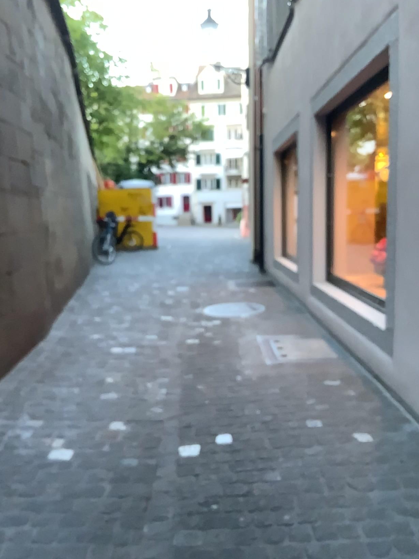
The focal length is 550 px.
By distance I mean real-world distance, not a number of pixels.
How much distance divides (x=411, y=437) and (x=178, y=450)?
1.15 metres

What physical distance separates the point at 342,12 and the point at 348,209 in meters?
1.51

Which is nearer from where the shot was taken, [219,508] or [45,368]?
[219,508]

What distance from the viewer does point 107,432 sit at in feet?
9.81

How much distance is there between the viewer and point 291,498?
227 cm

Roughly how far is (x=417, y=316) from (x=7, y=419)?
232 centimetres

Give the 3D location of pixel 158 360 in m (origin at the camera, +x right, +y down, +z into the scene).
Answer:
(-0.40, 0.63, 4.31)

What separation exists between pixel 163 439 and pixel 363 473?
1.02 m

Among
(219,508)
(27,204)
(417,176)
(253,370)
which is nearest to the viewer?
(219,508)

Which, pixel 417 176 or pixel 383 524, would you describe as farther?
pixel 417 176

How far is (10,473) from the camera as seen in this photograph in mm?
2538

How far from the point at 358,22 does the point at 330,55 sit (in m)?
0.90

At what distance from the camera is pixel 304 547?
1.96 metres

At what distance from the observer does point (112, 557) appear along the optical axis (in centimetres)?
195

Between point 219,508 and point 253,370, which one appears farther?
point 253,370

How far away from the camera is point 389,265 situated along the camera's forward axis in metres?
3.16

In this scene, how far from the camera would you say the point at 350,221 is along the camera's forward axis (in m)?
4.66

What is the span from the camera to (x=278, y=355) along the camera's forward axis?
4.31m

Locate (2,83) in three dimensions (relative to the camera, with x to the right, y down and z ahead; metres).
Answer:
(-1.65, -1.56, 4.40)

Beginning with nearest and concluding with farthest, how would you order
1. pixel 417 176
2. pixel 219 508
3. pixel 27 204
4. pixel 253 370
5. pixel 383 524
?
pixel 383 524, pixel 219 508, pixel 417 176, pixel 253 370, pixel 27 204

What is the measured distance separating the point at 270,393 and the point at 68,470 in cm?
140

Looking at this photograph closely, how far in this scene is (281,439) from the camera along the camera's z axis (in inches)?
111

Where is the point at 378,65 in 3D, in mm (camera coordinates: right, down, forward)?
(1071, -1353, 3528)
